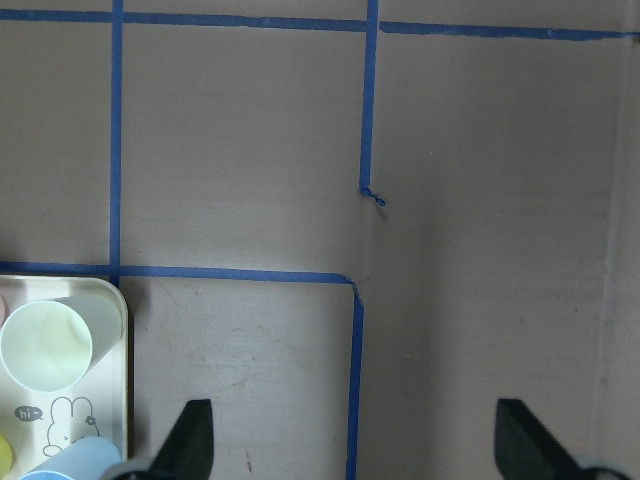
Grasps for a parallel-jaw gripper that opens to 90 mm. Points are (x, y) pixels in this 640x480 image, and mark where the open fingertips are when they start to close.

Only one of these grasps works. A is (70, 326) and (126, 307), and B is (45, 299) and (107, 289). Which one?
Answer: A

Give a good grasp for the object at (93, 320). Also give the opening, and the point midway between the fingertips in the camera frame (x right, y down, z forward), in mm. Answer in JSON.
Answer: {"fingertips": [[63, 278], [118, 364]], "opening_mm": 88, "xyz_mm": [-201, 70, 403]}

